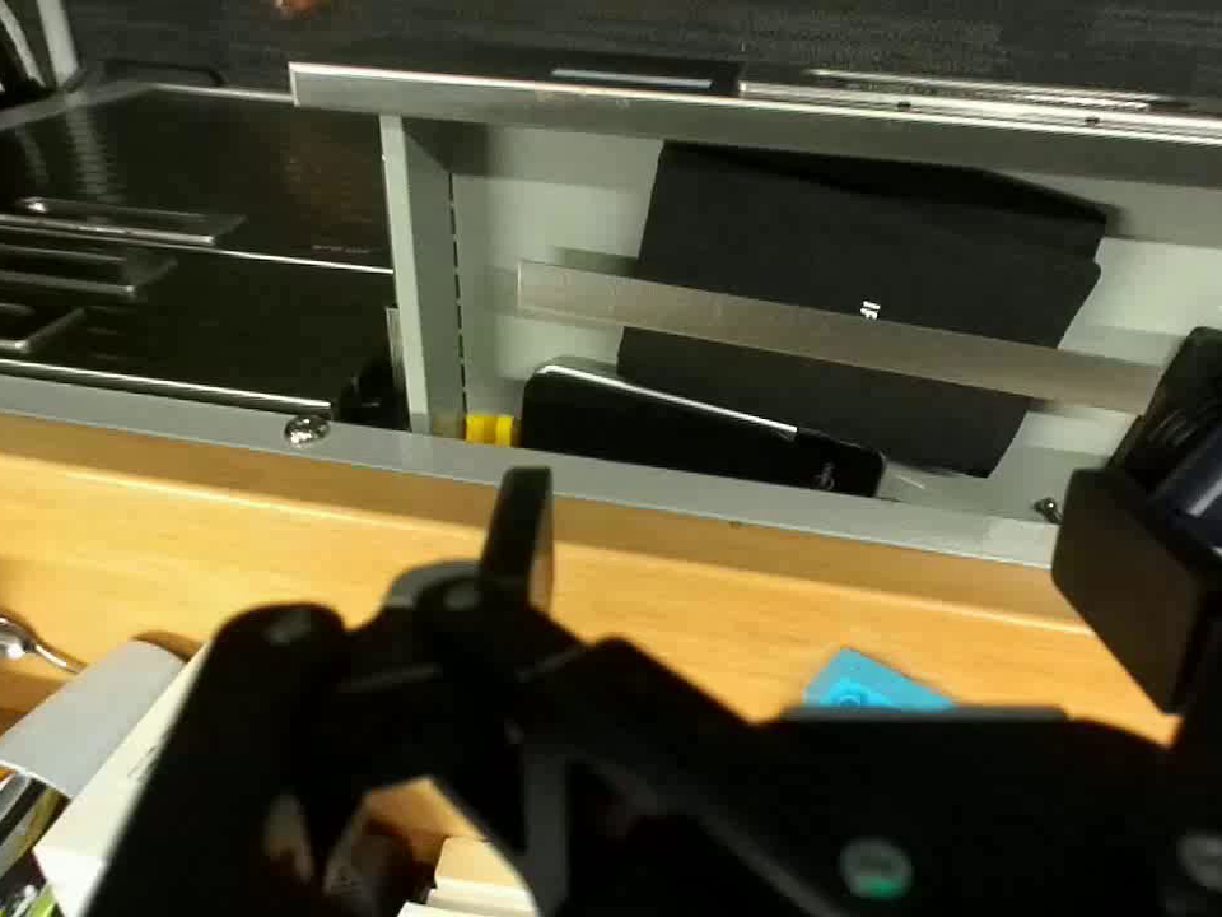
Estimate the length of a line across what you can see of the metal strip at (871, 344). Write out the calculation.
True size ≈ 30.2 cm
Edge pixels: (519, 286), (1151, 391)
Size in the image = √((1151 − 519)² + (391 − 286)²) = 641 px
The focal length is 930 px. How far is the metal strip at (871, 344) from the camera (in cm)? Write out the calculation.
Distance = focal length × true size ÷ size in the image = 930 × 30.2 ÷ 641 = 43.8 cm
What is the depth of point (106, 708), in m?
0.45
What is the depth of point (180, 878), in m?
0.07
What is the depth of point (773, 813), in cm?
7.1
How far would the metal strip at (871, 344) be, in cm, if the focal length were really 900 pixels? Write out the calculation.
Distance = focal length × true size ÷ size in the image = 900 × 30.2 ÷ 641 = 42.4 cm
